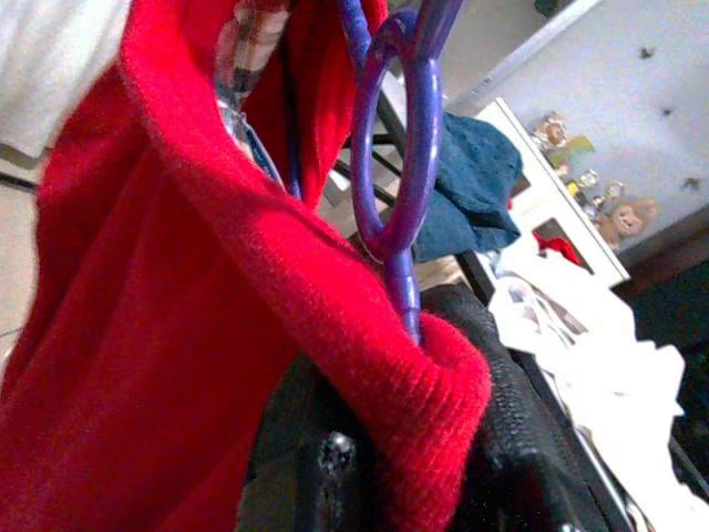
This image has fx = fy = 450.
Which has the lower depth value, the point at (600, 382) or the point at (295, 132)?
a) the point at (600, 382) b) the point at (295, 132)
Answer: b) the point at (295, 132)
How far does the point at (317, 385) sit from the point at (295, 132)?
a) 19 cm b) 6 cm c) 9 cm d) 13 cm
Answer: d) 13 cm
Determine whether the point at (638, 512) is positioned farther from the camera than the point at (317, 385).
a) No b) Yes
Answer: b) Yes
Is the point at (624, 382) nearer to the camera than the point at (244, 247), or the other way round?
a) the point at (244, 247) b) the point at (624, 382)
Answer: a) the point at (244, 247)
